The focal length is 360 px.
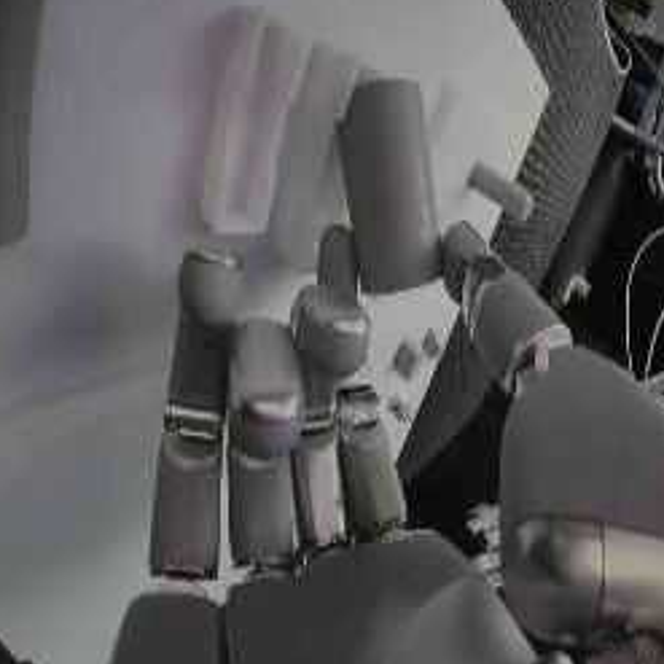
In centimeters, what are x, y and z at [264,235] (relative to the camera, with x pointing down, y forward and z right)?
(-3.0, 13.9, -2.7)

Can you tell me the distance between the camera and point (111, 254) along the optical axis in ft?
0.337

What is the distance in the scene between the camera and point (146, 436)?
14.3 centimetres

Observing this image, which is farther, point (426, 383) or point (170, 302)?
point (426, 383)

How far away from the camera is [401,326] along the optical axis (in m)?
0.262

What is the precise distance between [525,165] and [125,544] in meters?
0.382

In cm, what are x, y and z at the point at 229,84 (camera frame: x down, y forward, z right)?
(-5.9, 9.9, -3.3)

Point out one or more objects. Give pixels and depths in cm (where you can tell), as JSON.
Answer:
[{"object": "pale raised block", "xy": [280, 133], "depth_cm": 11.1}, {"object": "long grey bar", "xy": [9, 90]}]

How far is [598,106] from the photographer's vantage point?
0.374m

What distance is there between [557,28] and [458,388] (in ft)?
1.348

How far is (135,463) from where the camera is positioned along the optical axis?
146 mm

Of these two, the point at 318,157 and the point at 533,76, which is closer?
the point at 318,157

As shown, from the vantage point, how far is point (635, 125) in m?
0.774

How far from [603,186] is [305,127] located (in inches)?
51.57

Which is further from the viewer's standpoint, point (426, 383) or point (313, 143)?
point (426, 383)

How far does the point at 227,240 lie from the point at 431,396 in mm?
355

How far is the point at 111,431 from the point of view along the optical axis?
0.129 meters

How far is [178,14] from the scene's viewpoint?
3.18 inches
